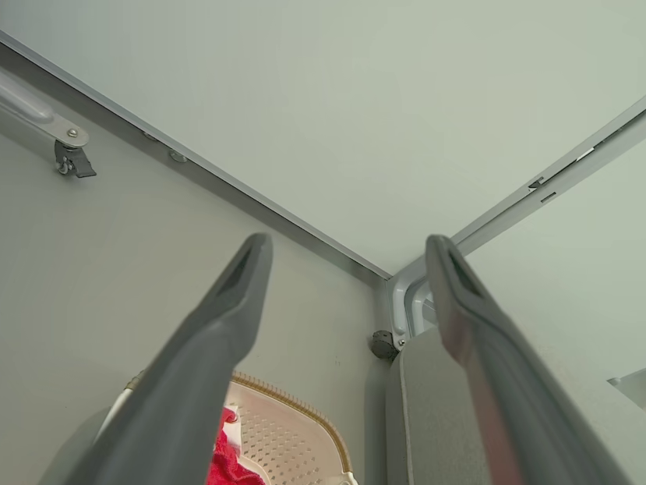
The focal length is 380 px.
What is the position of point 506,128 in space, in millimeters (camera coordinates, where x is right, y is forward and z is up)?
(344, 696, 214)

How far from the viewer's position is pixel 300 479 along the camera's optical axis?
0.524 m

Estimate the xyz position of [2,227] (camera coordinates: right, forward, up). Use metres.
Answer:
(-0.439, 0.527, 0.021)

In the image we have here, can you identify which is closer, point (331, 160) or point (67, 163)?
point (67, 163)

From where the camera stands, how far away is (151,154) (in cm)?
78.1

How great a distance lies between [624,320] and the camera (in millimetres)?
1079

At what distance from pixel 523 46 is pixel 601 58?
142 mm

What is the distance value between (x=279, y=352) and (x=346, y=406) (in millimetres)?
170

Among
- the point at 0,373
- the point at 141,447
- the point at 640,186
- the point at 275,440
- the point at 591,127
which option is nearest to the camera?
the point at 141,447

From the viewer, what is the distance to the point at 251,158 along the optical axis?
2.462 feet

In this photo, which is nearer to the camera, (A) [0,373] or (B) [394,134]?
(A) [0,373]

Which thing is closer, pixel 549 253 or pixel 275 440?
pixel 275 440

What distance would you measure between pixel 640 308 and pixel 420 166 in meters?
0.833

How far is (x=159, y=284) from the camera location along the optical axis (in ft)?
2.078

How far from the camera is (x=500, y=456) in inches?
2.49

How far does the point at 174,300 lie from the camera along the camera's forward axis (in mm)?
636

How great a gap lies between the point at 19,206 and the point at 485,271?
0.948 metres

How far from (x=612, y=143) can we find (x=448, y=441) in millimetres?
635

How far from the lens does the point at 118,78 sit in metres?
0.649

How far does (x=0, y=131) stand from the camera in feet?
1.955

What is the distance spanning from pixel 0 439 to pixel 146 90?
0.538m

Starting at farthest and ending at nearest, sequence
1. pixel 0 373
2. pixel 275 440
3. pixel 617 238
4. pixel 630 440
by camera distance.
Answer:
1. pixel 617 238
2. pixel 630 440
3. pixel 275 440
4. pixel 0 373

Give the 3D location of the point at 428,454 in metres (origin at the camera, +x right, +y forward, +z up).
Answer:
(0.162, 0.584, -0.322)
